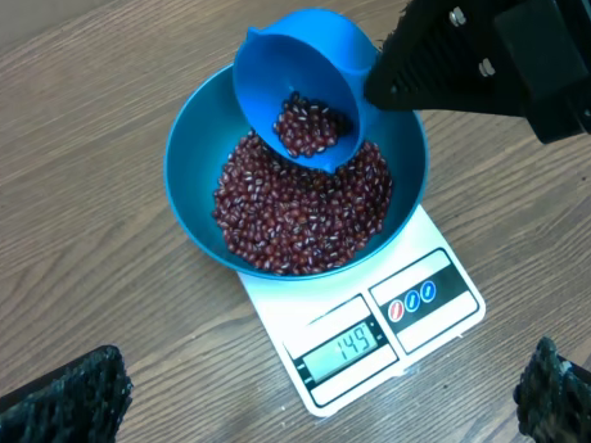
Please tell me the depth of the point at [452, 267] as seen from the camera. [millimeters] Roughly 311 mm from the viewpoint.
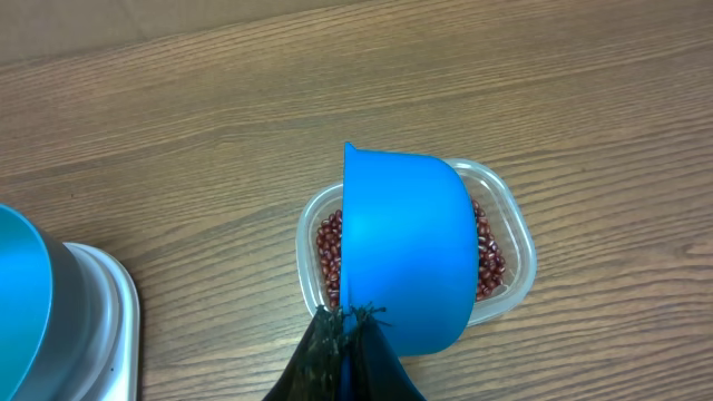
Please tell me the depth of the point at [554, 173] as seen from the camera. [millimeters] Roughly 344 mm from the viewpoint.
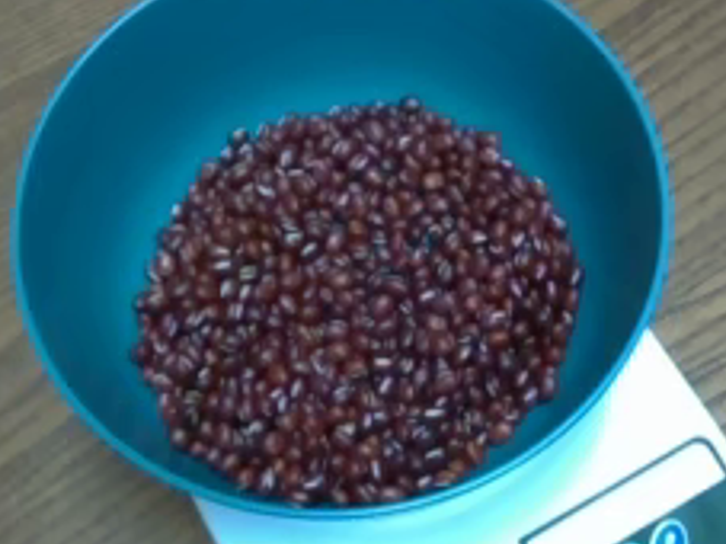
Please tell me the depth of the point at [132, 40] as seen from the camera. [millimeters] Roughly 302 mm from the viewpoint.
